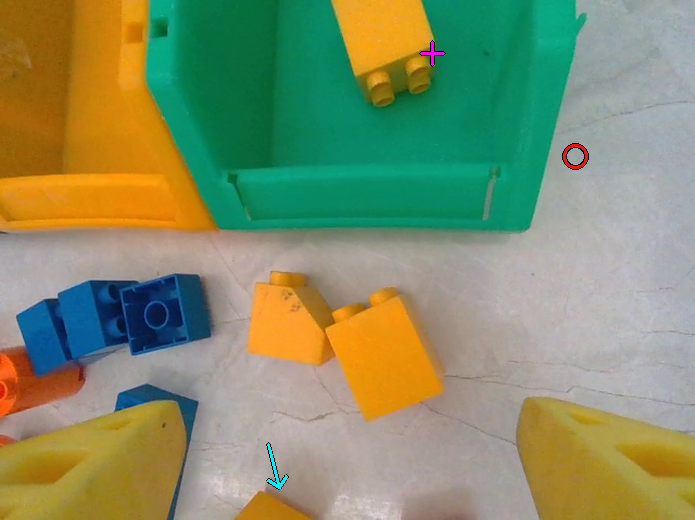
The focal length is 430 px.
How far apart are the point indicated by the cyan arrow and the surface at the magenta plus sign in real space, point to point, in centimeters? 19.8 cm
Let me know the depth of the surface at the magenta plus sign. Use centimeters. 15.8 cm
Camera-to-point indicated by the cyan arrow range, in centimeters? 19.7 cm
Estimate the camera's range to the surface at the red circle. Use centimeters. 17.3 cm
